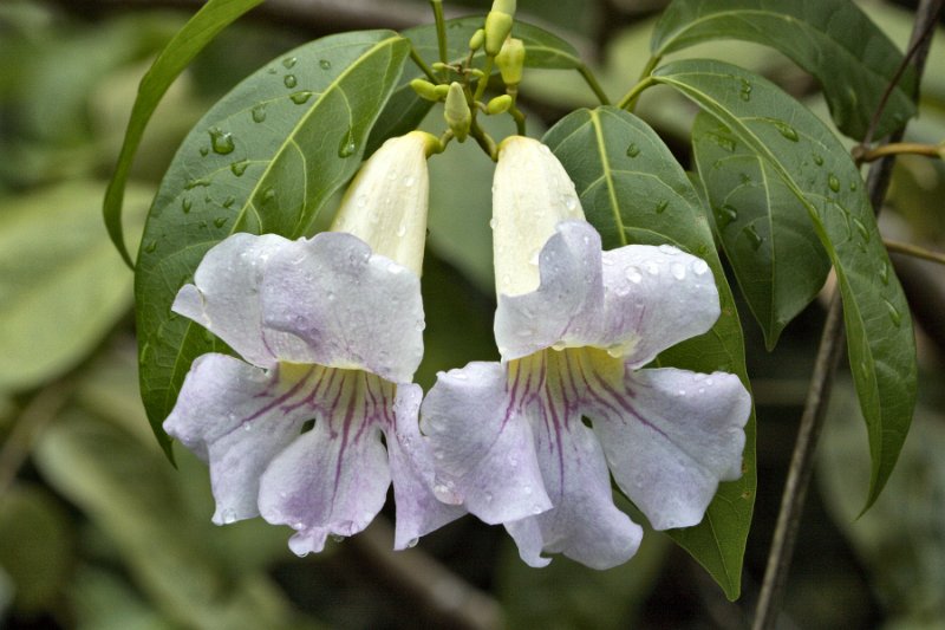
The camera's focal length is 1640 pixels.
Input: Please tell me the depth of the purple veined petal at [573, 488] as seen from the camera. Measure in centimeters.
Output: 30.3 cm from the camera.
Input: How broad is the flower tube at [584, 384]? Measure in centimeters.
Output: My estimate is 5.8 cm.
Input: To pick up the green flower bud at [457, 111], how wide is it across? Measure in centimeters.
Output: 0.5 cm or so.
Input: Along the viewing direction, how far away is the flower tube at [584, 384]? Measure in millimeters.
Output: The camera is 317 mm from the flower tube at [584, 384].
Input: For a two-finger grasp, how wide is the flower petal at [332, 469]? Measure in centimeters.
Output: Roughly 2.1 cm.
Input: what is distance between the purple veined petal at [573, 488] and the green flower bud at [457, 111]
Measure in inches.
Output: Looks like 3.1 in.
